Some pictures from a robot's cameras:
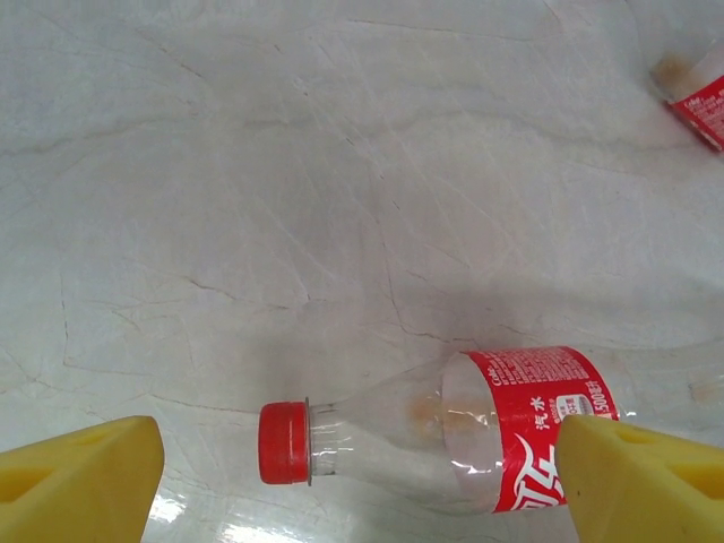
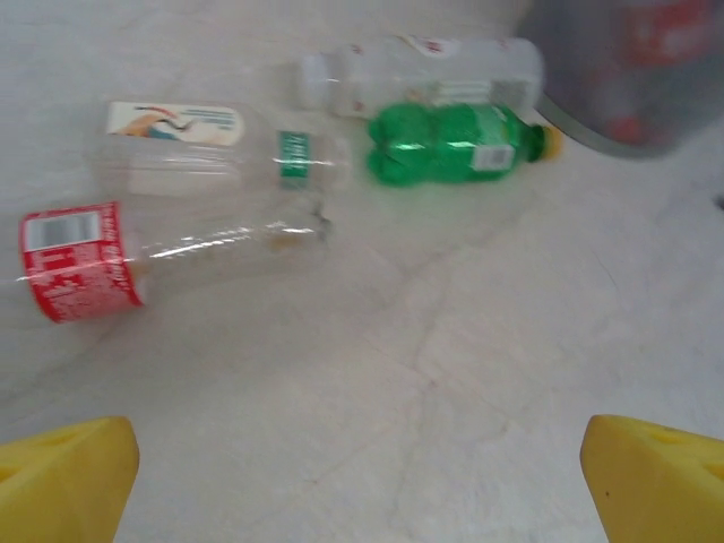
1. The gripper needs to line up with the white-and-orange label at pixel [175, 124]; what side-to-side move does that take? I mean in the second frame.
Left 110 mm
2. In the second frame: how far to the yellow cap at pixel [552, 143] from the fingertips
342 mm
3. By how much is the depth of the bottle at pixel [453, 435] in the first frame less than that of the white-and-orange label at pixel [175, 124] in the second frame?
117 mm
